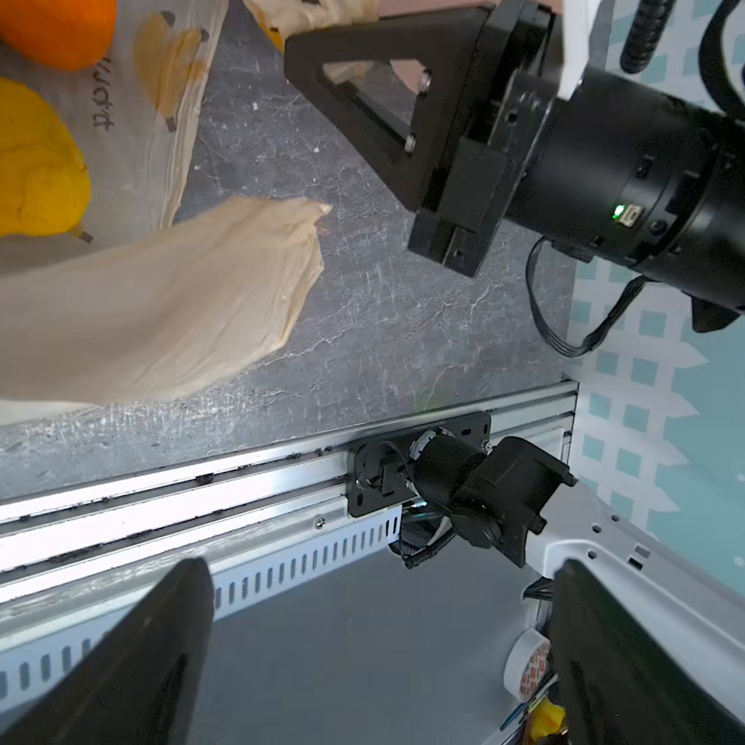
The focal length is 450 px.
[request] From the jaws, how far left or right is the lumpy yellow fruit seen at column 1, row 171?
[reply] Left: 16.2 cm
[request] Tool tip moves 22 cm along its heading. Still short of the lumpy yellow fruit seen at column 1, row 171 afterwards? Yes or no?
[reply] No
[request] in gripper frame, up/down to the lumpy yellow fruit seen at column 1, row 171?
[reply] Up: 6.0 cm
